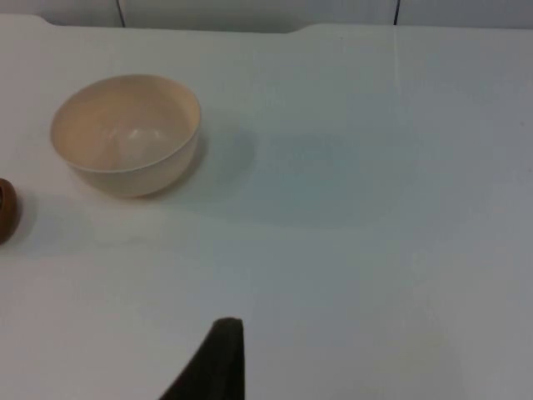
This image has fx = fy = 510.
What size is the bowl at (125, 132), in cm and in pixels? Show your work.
Actual size ≈ 13.9 cm
Edges: (51, 135), (197, 135)
Size in pixels = 197 - 51 = 146 px
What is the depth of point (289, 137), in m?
0.575
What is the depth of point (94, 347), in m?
0.417
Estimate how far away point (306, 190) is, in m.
0.521
